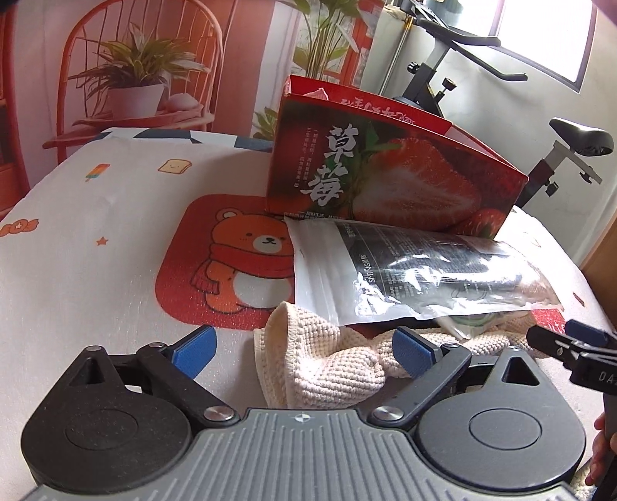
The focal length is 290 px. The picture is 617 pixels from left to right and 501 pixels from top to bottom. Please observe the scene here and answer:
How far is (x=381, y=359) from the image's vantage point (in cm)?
16.8

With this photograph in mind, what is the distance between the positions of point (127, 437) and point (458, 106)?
147.8 centimetres

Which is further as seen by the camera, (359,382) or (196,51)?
(196,51)

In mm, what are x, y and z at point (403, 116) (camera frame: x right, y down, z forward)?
(174, -248, 433)

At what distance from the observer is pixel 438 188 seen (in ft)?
0.93

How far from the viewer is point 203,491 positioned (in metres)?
0.04

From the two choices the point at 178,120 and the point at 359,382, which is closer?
the point at 359,382

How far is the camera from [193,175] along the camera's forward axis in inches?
13.46

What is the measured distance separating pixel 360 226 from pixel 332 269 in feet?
0.28

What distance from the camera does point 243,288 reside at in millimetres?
225

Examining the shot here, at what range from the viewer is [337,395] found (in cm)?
14.0

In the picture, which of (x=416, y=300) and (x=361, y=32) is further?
(x=361, y=32)

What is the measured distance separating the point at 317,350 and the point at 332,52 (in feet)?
2.92

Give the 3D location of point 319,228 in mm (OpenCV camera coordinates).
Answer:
(16, -31, 281)

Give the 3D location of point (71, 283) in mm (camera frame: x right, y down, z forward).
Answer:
(-194, 19, 182)

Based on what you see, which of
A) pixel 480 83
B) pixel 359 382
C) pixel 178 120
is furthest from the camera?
pixel 480 83

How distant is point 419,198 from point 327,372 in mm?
226

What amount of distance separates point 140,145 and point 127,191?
15.7 cm

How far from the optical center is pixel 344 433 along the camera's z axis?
0.175ft

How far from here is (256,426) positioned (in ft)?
0.18

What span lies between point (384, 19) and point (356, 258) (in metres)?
1.45

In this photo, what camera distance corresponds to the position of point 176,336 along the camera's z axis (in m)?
0.18

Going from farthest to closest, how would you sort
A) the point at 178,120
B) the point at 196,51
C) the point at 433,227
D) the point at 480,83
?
1. the point at 480,83
2. the point at 178,120
3. the point at 196,51
4. the point at 433,227
